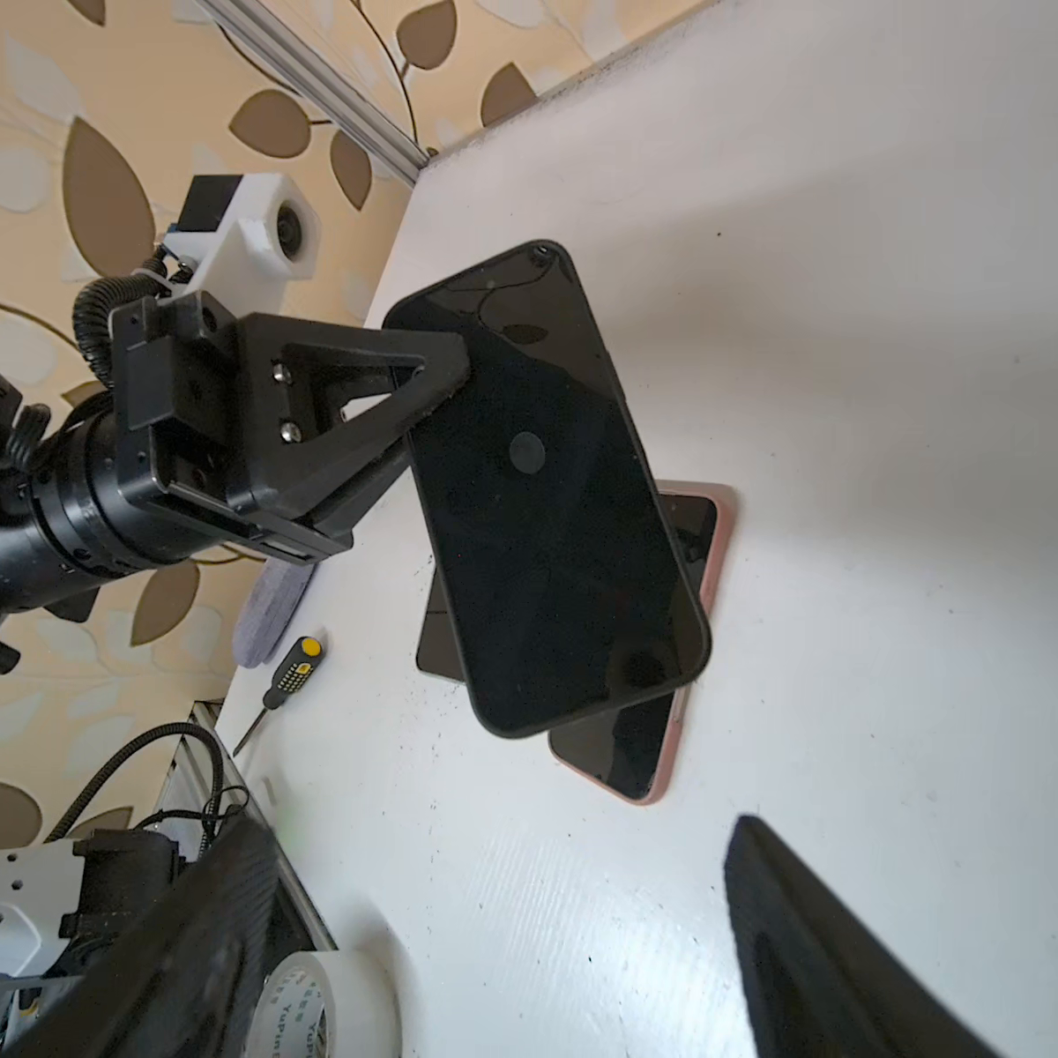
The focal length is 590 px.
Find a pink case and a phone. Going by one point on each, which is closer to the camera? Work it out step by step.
Pink case: pixel (718, 494), depth ≈ 31.3 cm
Phone: pixel (577, 611), depth ≈ 17.7 cm
Compare the depths: 17.7 < 31.3
Answer: phone
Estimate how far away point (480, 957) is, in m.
0.33
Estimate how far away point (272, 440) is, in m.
0.19
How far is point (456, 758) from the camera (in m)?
0.39
